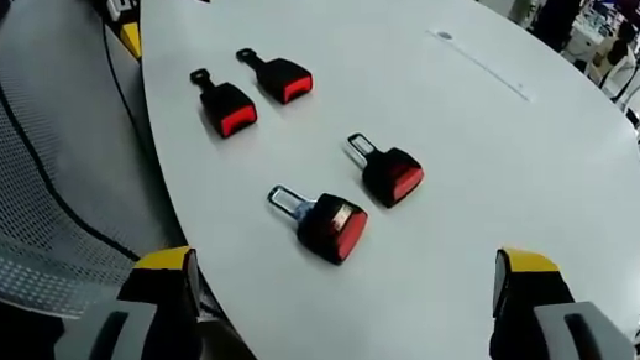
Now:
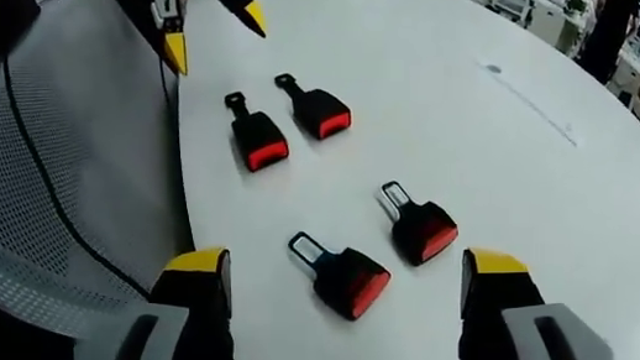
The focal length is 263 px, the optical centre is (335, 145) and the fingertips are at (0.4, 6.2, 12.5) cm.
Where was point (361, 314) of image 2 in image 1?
[345, 257]
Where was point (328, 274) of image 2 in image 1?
[308, 221]
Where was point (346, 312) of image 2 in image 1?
[331, 256]
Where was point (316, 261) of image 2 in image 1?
[296, 211]
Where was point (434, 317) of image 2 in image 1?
[413, 254]
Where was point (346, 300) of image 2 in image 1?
[329, 241]
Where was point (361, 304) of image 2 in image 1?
[344, 248]
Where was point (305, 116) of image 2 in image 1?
[269, 84]
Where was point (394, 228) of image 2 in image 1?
[363, 174]
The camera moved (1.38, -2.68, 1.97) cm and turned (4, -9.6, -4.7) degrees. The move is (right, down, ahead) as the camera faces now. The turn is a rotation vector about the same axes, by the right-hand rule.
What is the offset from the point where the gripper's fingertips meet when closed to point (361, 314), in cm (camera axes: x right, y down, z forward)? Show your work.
Match in image 1: (345, 257)
Lens distortion: too large to triangulate
Depth ≈ 18.4 cm
Right of the camera ≈ 2.2 cm
Down from the camera ≈ 14.0 cm
Offset = (right, down, depth) − fingertips = (2.2, 14.0, 18.4) − (0.4, 6.2, 12.5) = (1.8, 7.8, 5.9) cm
Is that point where the fingertips would close? no
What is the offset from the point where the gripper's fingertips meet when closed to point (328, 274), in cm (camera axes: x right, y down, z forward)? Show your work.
Match in image 1: (308, 221)
Lens distortion: too large to triangulate
Depth ≈ 19.7 cm
Right of the camera ≈ -0.6 cm
Down from the camera ≈ 10.5 cm
Offset = (right, down, depth) − fingertips = (-0.6, 10.5, 19.7) − (0.4, 6.2, 12.5) = (-1.0, 4.3, 7.2) cm
Is that point where the fingertips would close? no
